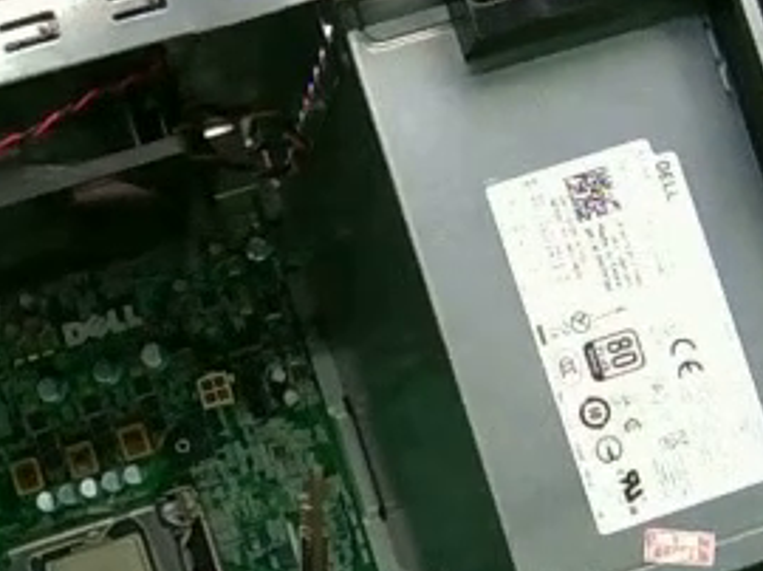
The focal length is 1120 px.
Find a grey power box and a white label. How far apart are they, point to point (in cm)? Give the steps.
Grey power box: at (569, 312), depth ≈ 23.6 cm
White label: at (600, 233), depth ≈ 23.8 cm
Gap across the image ≈ 1.8 cm
Depth gap = 23.8 − 23.6 = 0.2 cm
Total distance = √(gap across the image² + depth gap²) = √(1.8² + 0.2²) = 1.8 cm
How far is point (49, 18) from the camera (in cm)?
21.9
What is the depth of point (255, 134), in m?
0.312
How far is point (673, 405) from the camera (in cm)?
23.6
